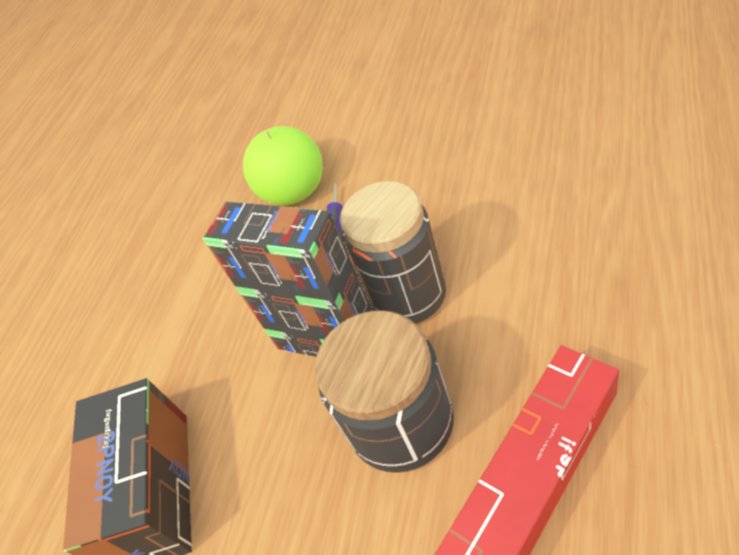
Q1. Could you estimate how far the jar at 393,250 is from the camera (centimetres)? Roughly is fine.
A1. approx. 51 cm

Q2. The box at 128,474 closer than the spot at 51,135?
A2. yep

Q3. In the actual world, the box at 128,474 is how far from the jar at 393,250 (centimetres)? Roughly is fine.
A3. approx. 26 cm

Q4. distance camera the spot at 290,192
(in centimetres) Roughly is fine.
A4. approx. 68 cm

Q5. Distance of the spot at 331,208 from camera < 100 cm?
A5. yep

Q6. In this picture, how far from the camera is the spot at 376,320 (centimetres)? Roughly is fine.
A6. approx. 47 cm

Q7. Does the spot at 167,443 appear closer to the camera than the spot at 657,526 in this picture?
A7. nope

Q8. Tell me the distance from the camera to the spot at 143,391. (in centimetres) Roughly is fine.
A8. approx. 52 cm

